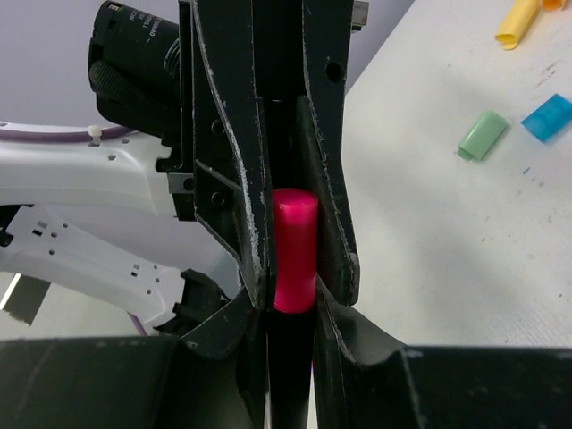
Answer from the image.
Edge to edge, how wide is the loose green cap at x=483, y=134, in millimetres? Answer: 24 millimetres
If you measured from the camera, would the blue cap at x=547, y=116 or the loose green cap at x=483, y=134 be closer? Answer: The blue cap
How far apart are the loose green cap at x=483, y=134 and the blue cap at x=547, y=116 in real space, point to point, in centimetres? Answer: 5 centimetres
